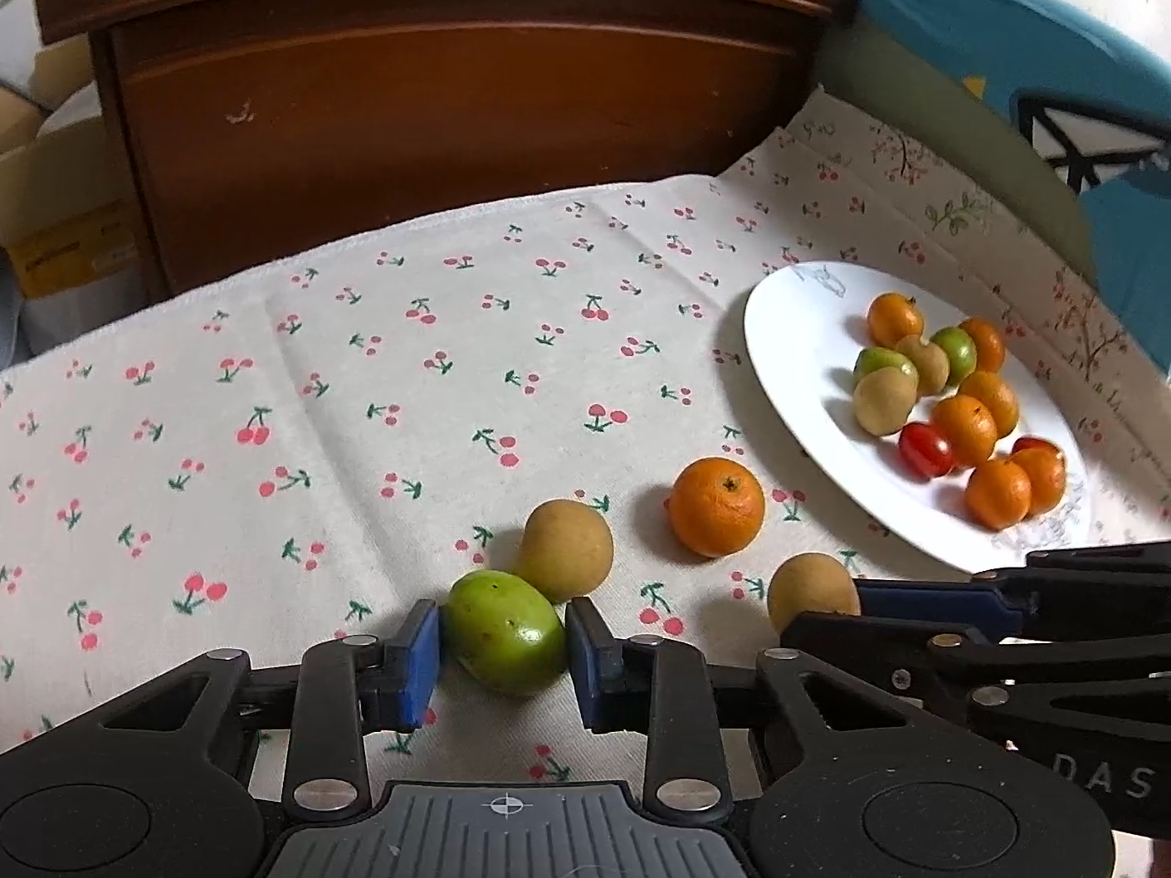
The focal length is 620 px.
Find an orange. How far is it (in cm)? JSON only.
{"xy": [715, 505], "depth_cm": 18.0}
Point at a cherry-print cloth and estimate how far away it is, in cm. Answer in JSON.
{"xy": [340, 431], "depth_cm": 21.5}
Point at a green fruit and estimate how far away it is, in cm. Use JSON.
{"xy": [504, 642], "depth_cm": 14.7}
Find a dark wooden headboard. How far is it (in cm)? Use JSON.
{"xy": [457, 99], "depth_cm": 30.0}
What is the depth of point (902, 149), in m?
0.301
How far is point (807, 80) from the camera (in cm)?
35.4
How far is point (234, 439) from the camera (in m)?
0.210
